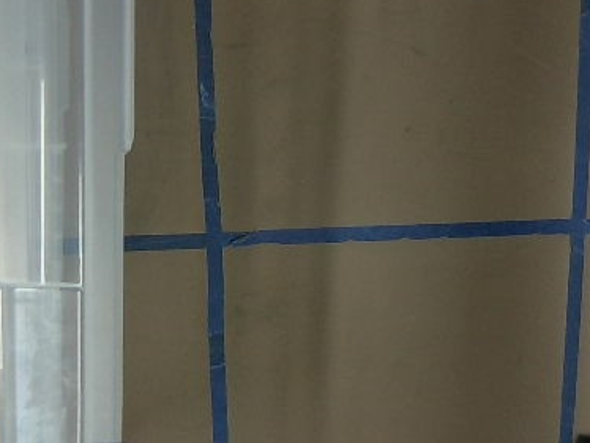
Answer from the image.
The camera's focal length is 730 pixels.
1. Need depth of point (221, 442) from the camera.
Roughly 49.0 cm.
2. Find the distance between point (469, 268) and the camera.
About 48.0 cm.
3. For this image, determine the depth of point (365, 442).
The depth is 49.9 cm.
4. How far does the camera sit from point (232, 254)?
Maybe 46.4 cm.
